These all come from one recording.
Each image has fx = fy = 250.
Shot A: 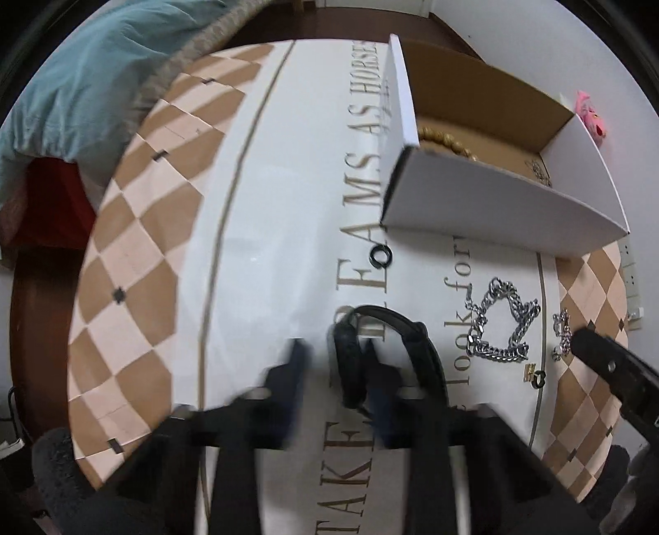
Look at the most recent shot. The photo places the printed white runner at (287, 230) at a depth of 145 mm.
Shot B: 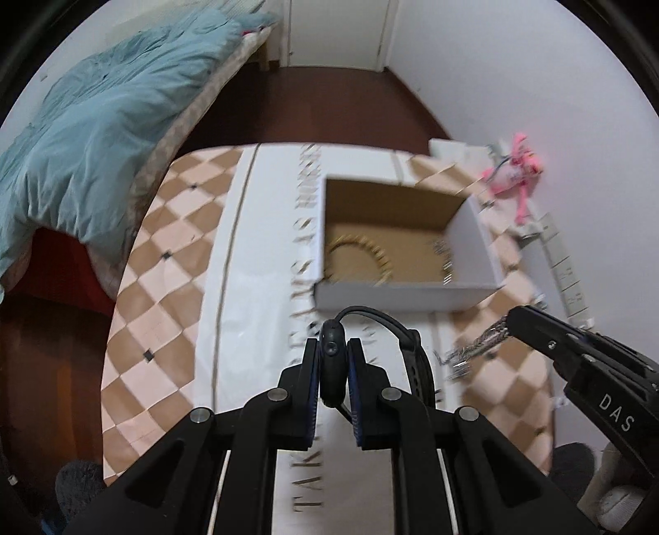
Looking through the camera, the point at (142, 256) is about 256 mm away.
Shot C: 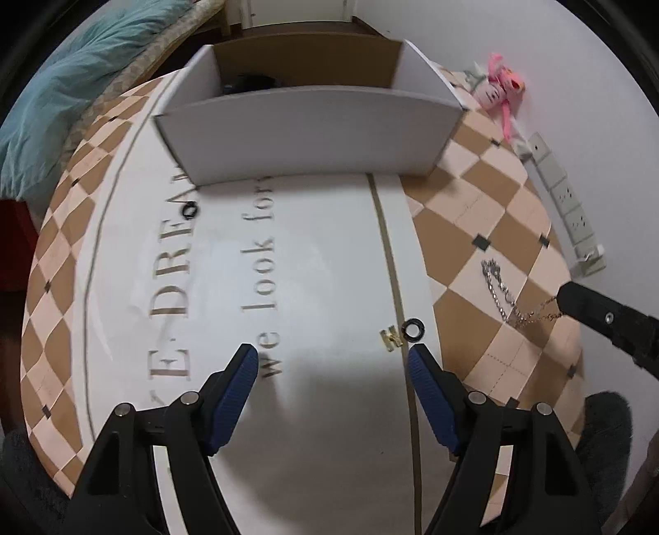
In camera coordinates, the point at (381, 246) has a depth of 152 mm.
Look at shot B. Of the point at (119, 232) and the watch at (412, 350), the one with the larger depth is the point at (119, 232).
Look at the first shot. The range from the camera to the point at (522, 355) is 125 mm.
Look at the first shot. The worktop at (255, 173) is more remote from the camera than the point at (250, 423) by 90 mm.
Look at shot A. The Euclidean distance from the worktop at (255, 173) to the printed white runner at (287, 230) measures 51 mm.
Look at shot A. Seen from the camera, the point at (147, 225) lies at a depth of 147 mm.
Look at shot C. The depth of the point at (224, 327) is 130 mm.
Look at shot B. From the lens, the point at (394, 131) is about 1195 mm away.
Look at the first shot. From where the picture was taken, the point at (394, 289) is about 137 mm away.
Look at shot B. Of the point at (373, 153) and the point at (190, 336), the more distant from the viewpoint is the point at (373, 153).
